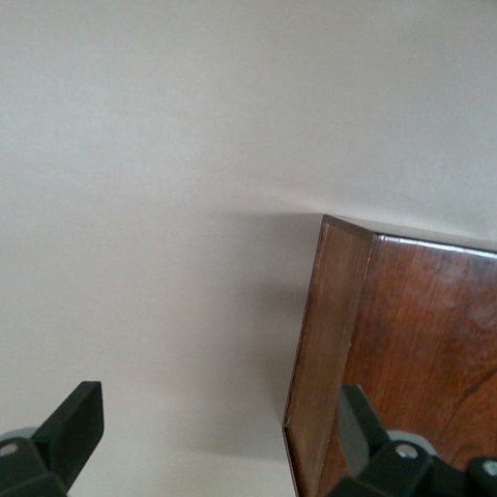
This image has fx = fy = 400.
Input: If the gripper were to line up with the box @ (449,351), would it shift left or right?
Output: right
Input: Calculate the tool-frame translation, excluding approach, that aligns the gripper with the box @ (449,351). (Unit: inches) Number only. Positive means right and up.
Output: 8.4, -2.2
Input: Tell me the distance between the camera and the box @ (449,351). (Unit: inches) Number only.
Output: 15.7
